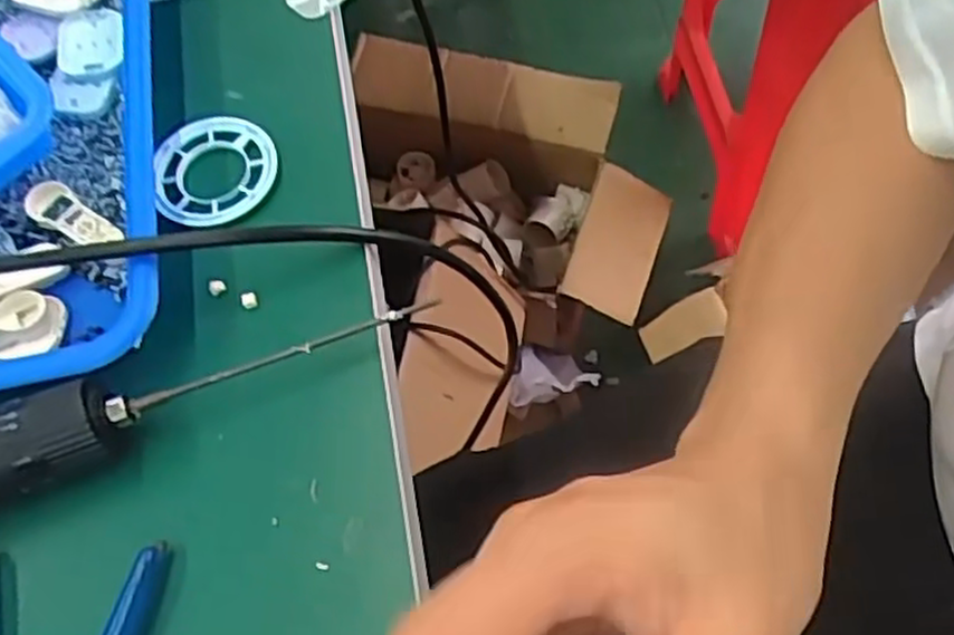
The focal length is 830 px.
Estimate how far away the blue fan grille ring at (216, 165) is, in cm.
38.6
